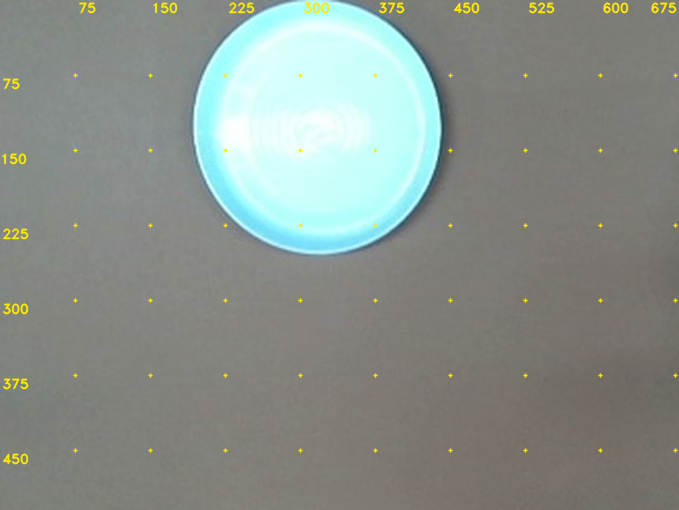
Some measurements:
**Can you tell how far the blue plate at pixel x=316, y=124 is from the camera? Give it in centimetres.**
61.8 cm

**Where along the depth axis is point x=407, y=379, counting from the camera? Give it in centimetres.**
63.2 cm

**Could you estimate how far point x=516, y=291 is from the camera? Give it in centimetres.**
61.1 cm

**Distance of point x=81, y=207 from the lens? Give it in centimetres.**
66.2 cm

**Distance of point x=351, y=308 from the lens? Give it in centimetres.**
63.4 cm

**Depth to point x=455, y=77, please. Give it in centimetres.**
60.4 cm

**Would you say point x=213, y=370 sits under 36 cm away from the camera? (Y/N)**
N

